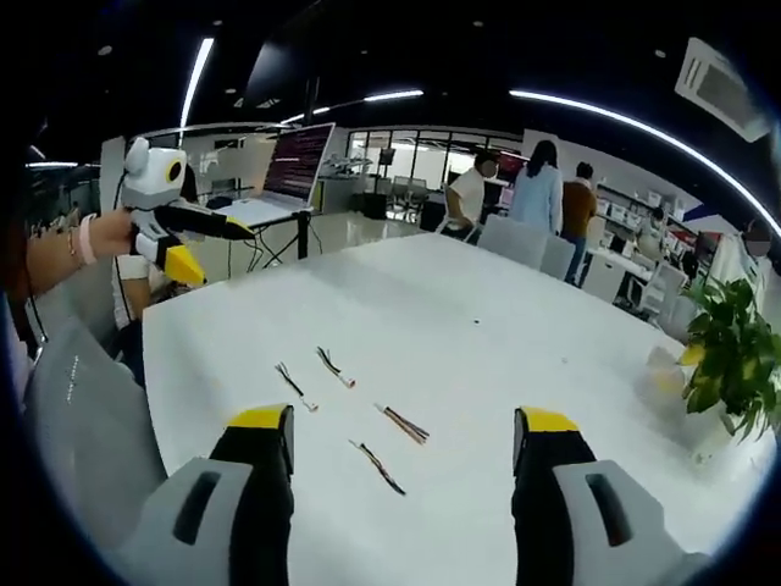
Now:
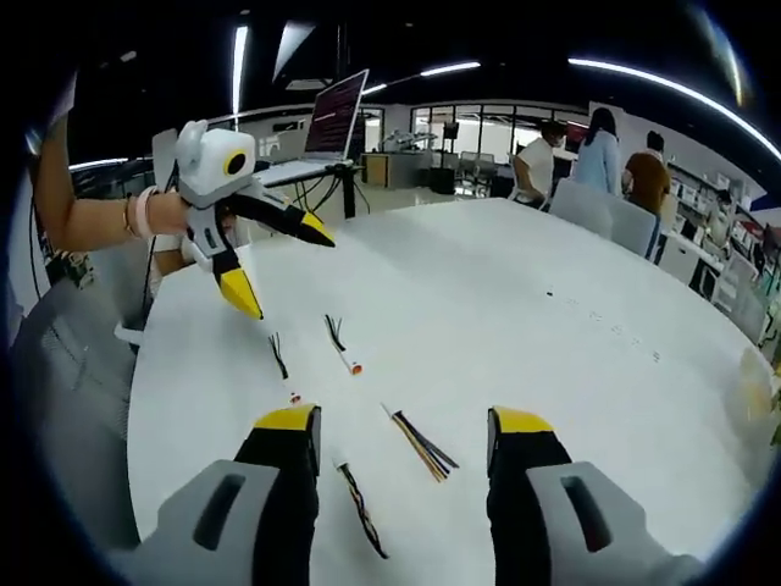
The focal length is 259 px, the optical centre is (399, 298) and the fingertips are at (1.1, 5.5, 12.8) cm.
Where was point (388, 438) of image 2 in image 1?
[383, 428]
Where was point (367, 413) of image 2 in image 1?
[365, 413]
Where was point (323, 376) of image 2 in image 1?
[328, 391]
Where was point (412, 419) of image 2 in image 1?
[396, 411]
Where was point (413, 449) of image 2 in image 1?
[402, 430]
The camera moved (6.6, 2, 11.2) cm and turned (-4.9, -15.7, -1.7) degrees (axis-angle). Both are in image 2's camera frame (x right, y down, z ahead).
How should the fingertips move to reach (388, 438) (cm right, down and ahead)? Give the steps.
Match in image 1: (383, 428)
Lens distortion: small
Without the rotation = (383, 428) rotated by (4.9, 15.7, 1.7) degrees = (451, 404)
Shift in x = 451 − 388 = 63 px
Pixels from centre = 451 − 399 = 52 px
Depth = (focal length × move right − pixels from centre × move ahead) ÷ shift = (259 × 6.6 − 52 × 11.2) ÷ 63 = (1709.4 − 582.4) ÷ 63 = 1127 ÷ 63 = 17.9 cm
Right of the camera ≈ -0.9 cm
Down from the camera ≈ 10.9 cm
Offset = (right, down, depth) − fingertips = (-0.9, 10.9, 17.9) − (1.1, 5.5, 12.8) = (-2.0, 5.4, 5.1) cm
Is that point where the fingertips would close? no
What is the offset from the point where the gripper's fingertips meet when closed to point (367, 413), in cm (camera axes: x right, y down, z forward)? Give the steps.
Match in image 1: (365, 413)
Lens distortion: small
Without the rotation = (365, 413) rotated by (4.9, 15.7, 1.7) degrees = (433, 387)
Shift in x = 433 − 367 = 66 px
Pixels from centre = 433 − 399 = 34 px
Depth = (focal length × move right − pixels from centre × move ahead) ÷ shift = (259 × 6.6 − 34 × 11.2) ÷ 66 = (1709.4 − 380.8) ÷ 66 = 1328.6 ÷ 66 = 20.1 cm
Right of the camera ≈ -2.7 cm
Down from the camera ≈ 9.7 cm
Offset = (right, down, depth) − fingertips = (-2.7, 9.7, 20.1) − (1.1, 5.5, 12.8) = (-3.8, 4.2, 7.3) cm
Is that point where the fingertips would close? no
